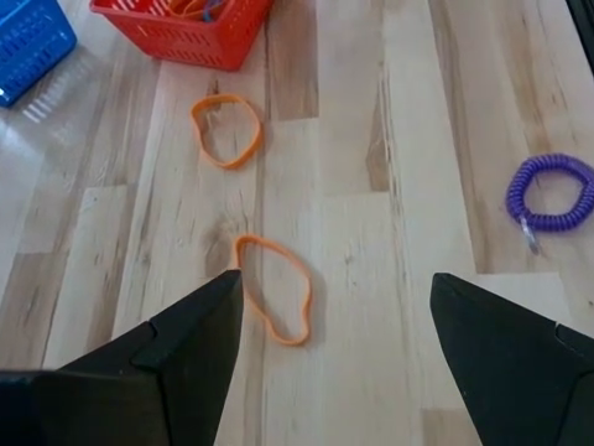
- pre-approach end effector alignment for the purple coil @ (557, 161): 14 centimetres right, 1 centimetre up
- gripper advance to level with the purple coil @ (557, 161): 14 centimetres
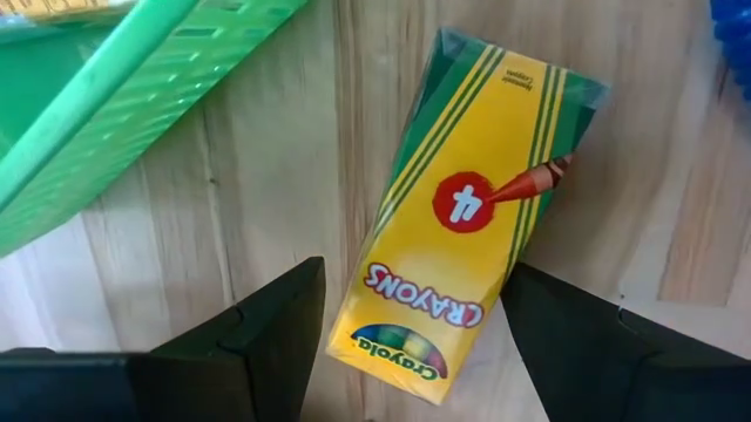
- pre-approach end effector alignment for the green basket @ (89, 109): 5 centimetres left, 5 centimetres up
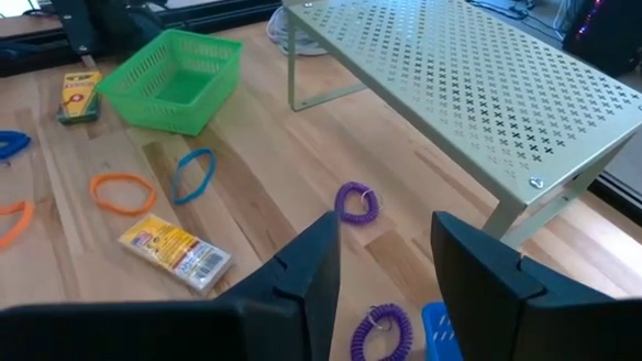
- pre-approach end effector alignment for the blue basket @ (441, 339): 5 centimetres right, 14 centimetres down
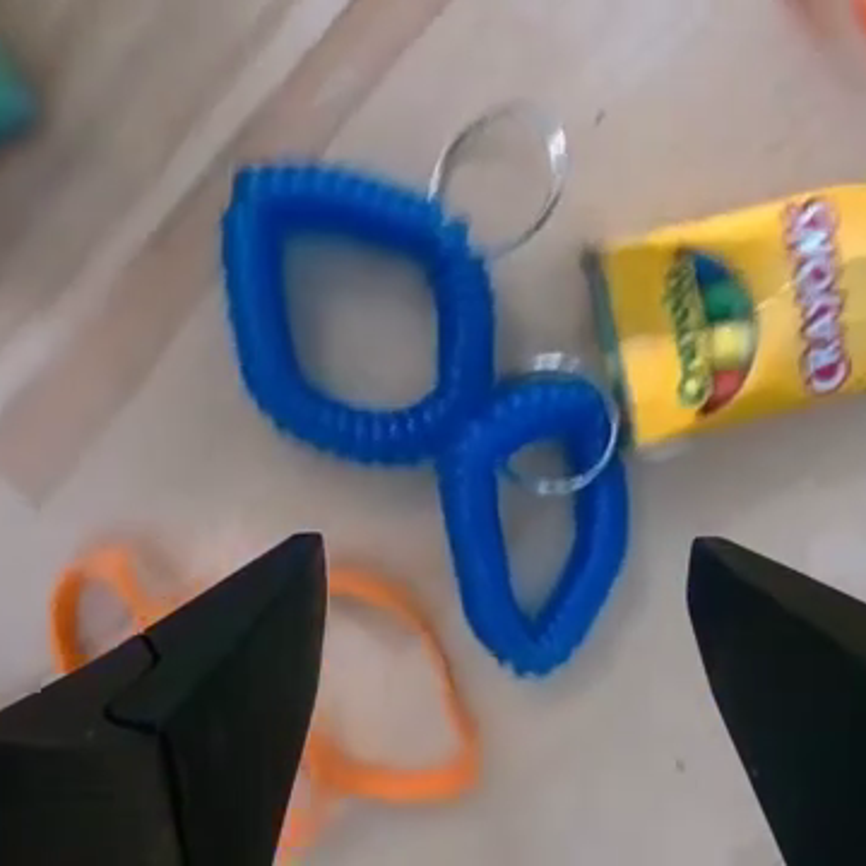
- pre-approach end effector alignment for the yellow crayon box @ (855, 287): 7 centimetres right, 3 centimetres up
